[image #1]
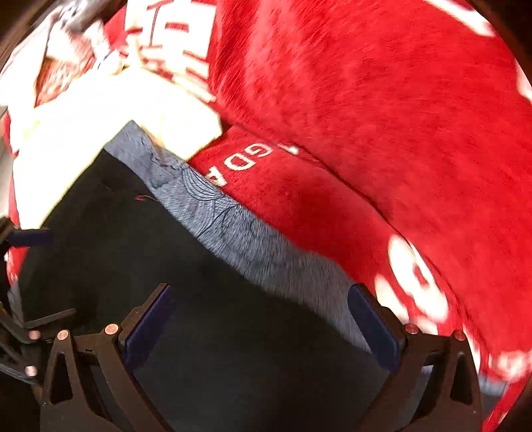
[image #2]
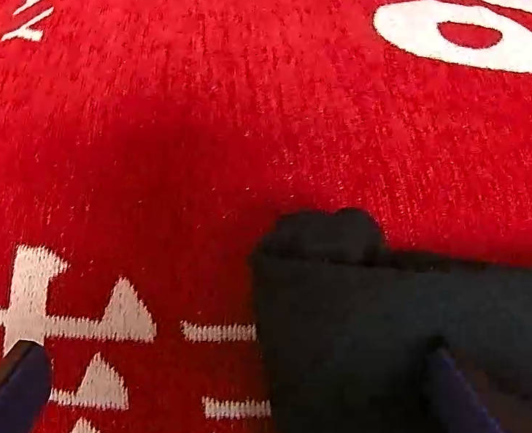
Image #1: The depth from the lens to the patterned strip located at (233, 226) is 17.2 cm.
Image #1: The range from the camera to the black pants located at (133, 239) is 15.3 cm.
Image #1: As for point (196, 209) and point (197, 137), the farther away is point (197, 137).
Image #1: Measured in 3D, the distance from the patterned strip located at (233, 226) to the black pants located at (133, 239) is 9.0 cm.
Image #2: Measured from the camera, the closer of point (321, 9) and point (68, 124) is point (68, 124).
